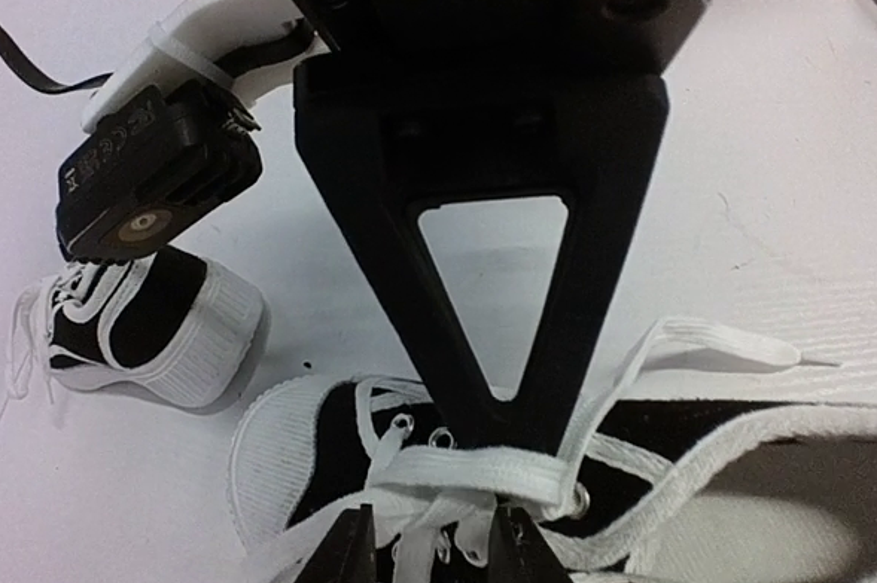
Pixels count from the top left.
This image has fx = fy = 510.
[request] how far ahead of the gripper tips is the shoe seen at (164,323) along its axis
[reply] That'd be 0.113m.
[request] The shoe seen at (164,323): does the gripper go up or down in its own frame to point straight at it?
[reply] It's down.
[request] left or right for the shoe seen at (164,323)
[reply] The shoe seen at (164,323)? left.
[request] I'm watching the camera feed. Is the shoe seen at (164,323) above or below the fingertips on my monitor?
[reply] The shoe seen at (164,323) appears above the fingertips in the picture.
